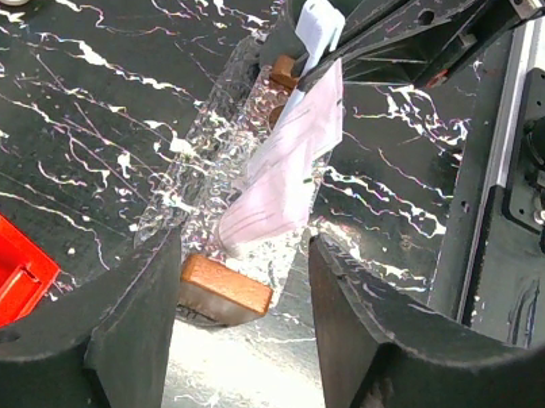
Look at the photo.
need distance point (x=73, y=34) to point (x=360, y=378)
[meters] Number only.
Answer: 0.437
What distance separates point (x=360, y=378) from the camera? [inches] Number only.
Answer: 3.2
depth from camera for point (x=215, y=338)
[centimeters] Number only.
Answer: 40.2
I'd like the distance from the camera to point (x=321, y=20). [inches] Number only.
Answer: 10.7
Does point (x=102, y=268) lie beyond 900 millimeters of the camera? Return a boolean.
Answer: false
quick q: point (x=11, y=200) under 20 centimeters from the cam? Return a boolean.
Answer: false
